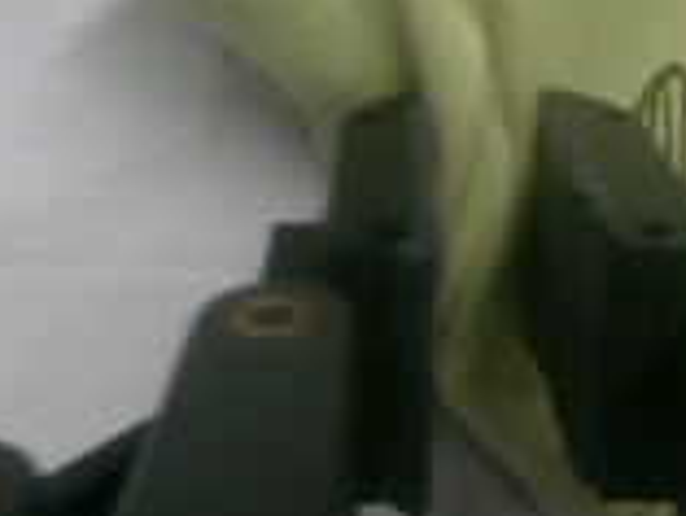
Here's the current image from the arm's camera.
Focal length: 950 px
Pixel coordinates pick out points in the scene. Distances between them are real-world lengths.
> What is the distance between point (434, 98) and point (303, 487), measured point to point? A rough figure will do.
Around 54 millimetres.
> What's the distance from my viewpoint to point (72, 286)? A rough figure will do.
Around 102 millimetres.
> Camera-wise, point (377, 373) or point (15, 76), which is closer?
Point (377, 373).
